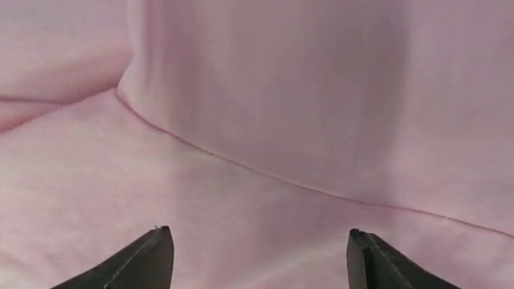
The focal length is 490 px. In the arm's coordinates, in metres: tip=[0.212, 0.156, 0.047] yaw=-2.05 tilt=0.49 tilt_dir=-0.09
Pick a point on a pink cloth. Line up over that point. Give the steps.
Pink cloth: pixel (271, 70)
Going straight down, the gripper lands at: (279, 198)
Gap right in the image ≈ -0.003 m
Gap up in the image ≈ 0.048 m
Image right, in the arm's axes = (cos(yaw), sin(yaw)) = (cos(-2.05), sin(-2.05)) = (-0.461, -0.887)
Image up, in the arm's axes = (-sin(yaw), cos(yaw)) = (0.887, -0.461)
Move = gap right * image right + gap up * image up = -0.003 * (-0.461, -0.887) + 0.048 * (0.887, -0.461) = (0.044, -0.019) m
Goal = tip + move = (0.212, 0.156) + (0.044, -0.019) = (0.256, 0.137) m
Distance to move = sqrt(0.044^2 + (-0.019)^2) = 0.048 m
Already lined up (within 0.02 m)? 0.048 >= 0.02, so no
